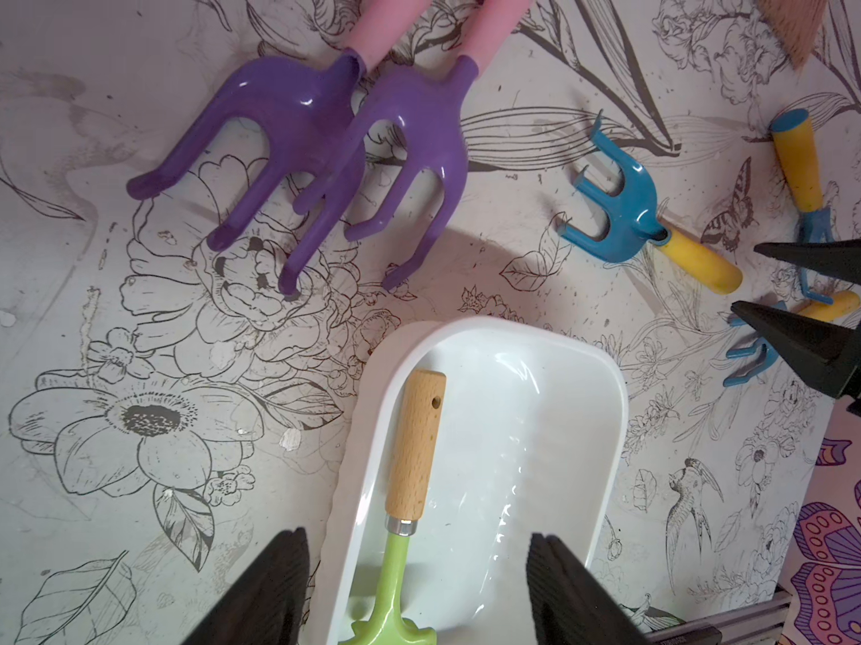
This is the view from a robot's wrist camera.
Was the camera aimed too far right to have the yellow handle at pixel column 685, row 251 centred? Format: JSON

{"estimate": "no"}

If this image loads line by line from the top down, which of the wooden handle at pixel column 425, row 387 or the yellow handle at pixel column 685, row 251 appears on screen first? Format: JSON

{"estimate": "the yellow handle"}

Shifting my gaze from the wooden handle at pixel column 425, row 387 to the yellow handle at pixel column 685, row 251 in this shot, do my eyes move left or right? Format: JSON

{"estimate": "right"}

